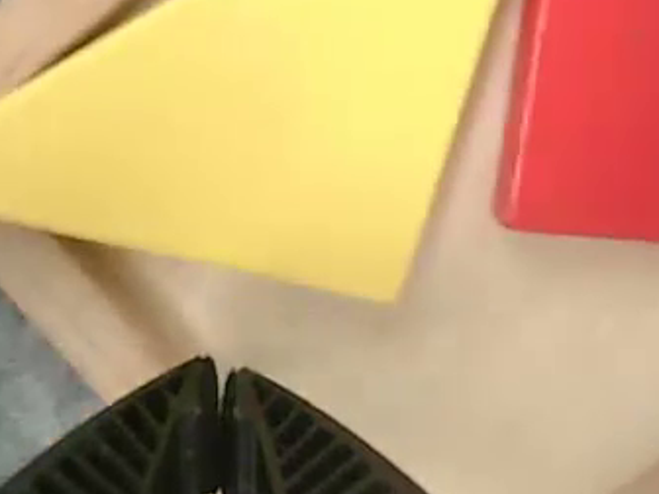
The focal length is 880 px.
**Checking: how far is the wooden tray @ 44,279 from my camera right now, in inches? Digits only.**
4.9

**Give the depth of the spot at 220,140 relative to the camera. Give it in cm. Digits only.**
11.8

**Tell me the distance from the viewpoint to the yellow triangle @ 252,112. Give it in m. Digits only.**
0.118

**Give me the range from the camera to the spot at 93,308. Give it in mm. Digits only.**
125

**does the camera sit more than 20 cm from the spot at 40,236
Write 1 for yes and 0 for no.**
0

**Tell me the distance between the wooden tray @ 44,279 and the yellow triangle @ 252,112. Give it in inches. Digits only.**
1.5

